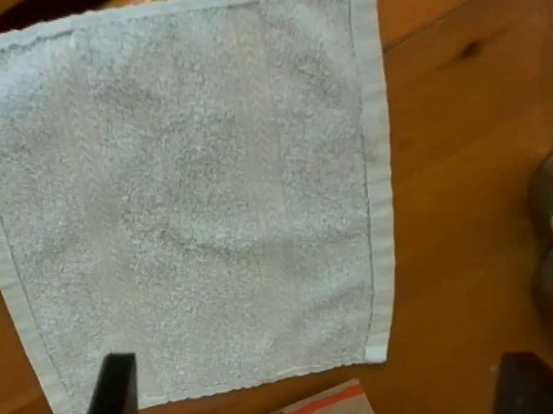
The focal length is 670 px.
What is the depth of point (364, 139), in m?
0.367
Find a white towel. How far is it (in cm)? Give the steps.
Pixel: (189, 192)
Edge pixels: (150, 3), (199, 398)
Apparent size = √((199 − 150)² + (398 − 3)²) = 398 px
Physical size ≈ 23.8 cm
Distance from the camera = focal length × physical size ÷ apparent size = 670 × 23.8 ÷ 398 = 40.1 cm
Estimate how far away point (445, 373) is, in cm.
45.6
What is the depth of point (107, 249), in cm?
38.2
